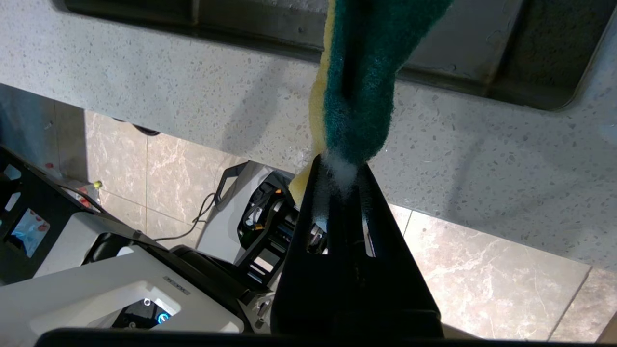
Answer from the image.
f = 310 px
How far into the scene is the sponge at (359, 96), counting from the camera? Report lengths in inches. Looks like 3.7 inches.
Checking: how far is the point at (589, 153) from the point at (127, 174)? Report lengths in inches. Roughly 69.3 inches.
Check whether the distance from the camera to the point at (229, 231) exceeds 20 inches. Yes or no? Yes.
How much larger is the depth of the point at (589, 153) than that of the point at (354, 60)? Report lengths in inches. 4.8 inches behind.
